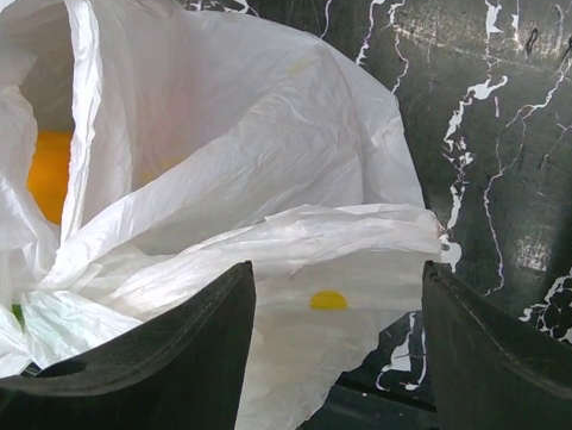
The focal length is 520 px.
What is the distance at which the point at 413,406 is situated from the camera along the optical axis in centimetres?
33.5

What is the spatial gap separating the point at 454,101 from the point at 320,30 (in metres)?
0.092

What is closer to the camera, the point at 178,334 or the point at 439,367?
the point at 178,334

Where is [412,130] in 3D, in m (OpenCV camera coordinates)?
(0.076, -0.050, 0.301)

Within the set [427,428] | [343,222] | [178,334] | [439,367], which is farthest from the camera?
[427,428]

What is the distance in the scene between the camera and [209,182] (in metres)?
0.184

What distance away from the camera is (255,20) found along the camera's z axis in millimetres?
294

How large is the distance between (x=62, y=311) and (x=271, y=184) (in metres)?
0.084

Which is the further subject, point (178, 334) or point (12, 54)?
point (12, 54)

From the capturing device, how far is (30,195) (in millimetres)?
175

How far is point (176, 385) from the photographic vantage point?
0.083 m

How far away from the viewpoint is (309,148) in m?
0.212

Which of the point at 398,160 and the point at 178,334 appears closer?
the point at 178,334

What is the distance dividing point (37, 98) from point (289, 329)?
239mm

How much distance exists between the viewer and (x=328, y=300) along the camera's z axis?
0.167m

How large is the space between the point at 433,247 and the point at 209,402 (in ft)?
0.272

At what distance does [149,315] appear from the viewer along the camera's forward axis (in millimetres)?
165

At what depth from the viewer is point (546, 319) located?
29.4 centimetres

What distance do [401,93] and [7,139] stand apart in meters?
0.203

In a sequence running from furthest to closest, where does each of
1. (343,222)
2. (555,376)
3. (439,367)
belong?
(343,222), (439,367), (555,376)

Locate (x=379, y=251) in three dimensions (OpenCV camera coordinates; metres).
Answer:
(0.029, 0.011, 0.157)

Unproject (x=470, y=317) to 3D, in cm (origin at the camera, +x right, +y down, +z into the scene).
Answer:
(3.6, 2.0, 9.7)

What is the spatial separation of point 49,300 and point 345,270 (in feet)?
0.293
